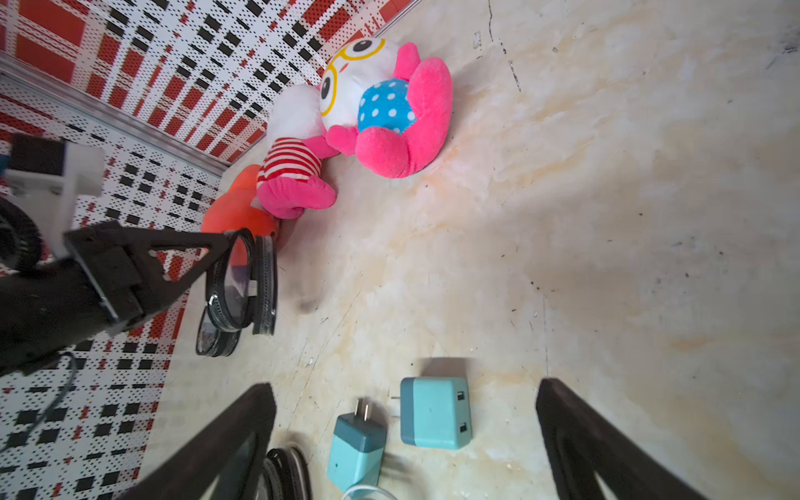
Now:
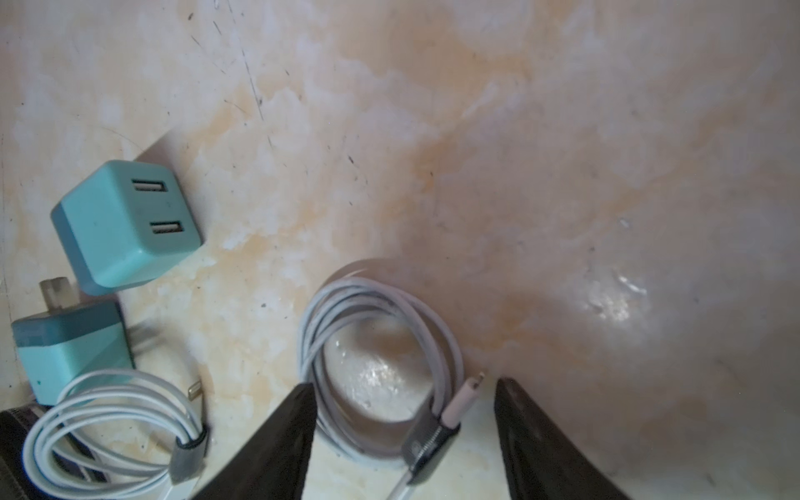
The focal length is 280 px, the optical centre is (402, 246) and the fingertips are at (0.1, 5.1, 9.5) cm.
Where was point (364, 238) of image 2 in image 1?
out of view
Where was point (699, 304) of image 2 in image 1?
out of view
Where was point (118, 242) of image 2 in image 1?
[441, 430]
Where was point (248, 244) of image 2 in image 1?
[508, 464]
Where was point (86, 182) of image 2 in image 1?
[433, 380]
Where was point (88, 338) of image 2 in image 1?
[373, 454]
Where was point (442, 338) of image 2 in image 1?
out of view
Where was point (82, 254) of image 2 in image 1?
[413, 420]
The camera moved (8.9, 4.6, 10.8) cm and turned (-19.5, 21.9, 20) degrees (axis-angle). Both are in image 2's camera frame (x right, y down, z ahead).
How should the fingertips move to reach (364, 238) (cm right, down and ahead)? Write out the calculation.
Match in image 1: out of view, so can't triangulate
Estimated depth ≈ 11.0 cm
Right of the camera = (x - centre x) × depth / focal length = (364 - 402) × 11.0 / 280 = -1.5 cm
Down from the camera = (y - centre y) × depth / focal length = (238 - 246) × 11.0 / 280 = -0.3 cm
From the fingertips = (right, down, depth) - fingertips = (-1.5, -0.3, 11.0) - (0.1, 5.1, 9.5) = (-1.6, -5.4, 1.5) cm
Is that point where the fingertips would close? no
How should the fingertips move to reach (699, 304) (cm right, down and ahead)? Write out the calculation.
Match in image 1: out of view, so can't triangulate
Estimated depth ≈ 8.0 cm
Right of the camera = (x - centre x) × depth / focal length = (699 - 402) × 8.0 / 280 = 8.5 cm
Down from the camera = (y - centre y) × depth / focal length = (304 - 246) × 8.0 / 280 = 1.7 cm
From the fingertips = (right, down, depth) - fingertips = (8.5, 1.7, 8.0) - (0.1, 5.1, 9.5) = (8.4, -3.4, -1.5) cm
Is that point where the fingertips would close? no
